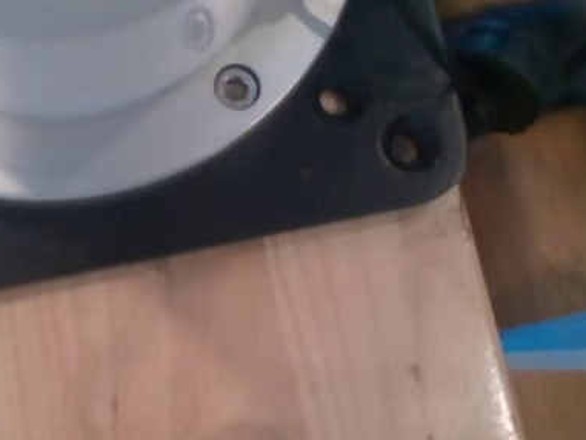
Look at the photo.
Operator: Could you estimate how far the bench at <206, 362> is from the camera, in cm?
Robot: About 18.2 cm.
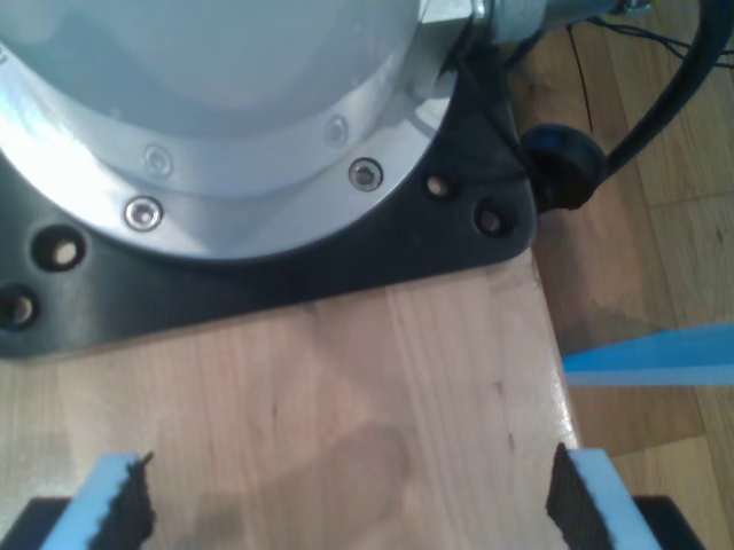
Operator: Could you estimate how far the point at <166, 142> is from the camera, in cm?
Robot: About 10.3 cm.
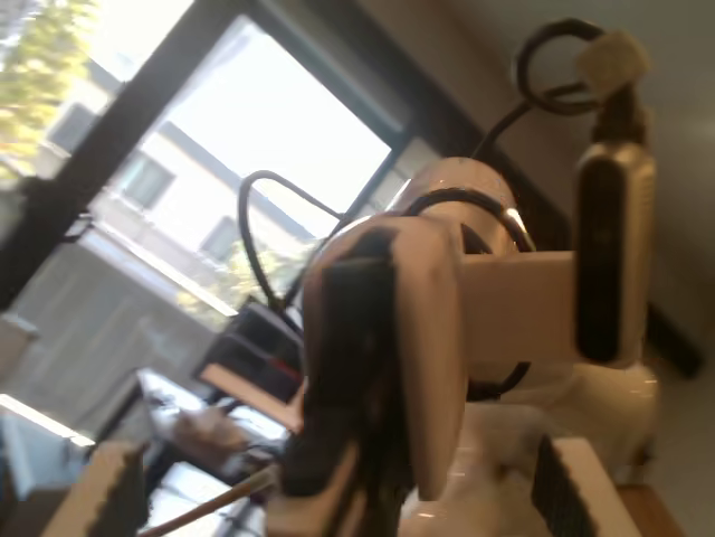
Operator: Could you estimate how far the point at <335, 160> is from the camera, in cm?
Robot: About 268.9 cm.
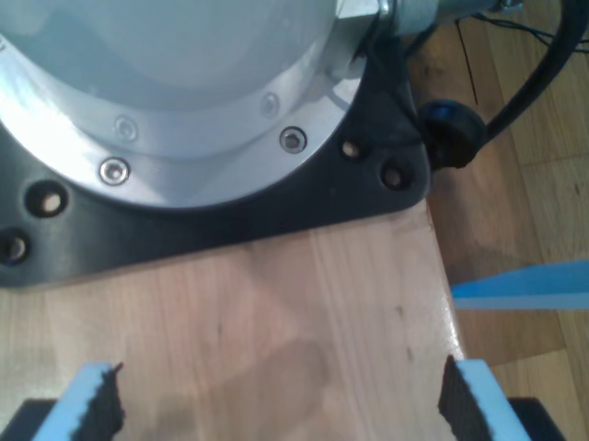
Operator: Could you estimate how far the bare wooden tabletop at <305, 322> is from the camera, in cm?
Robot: About 18.3 cm.
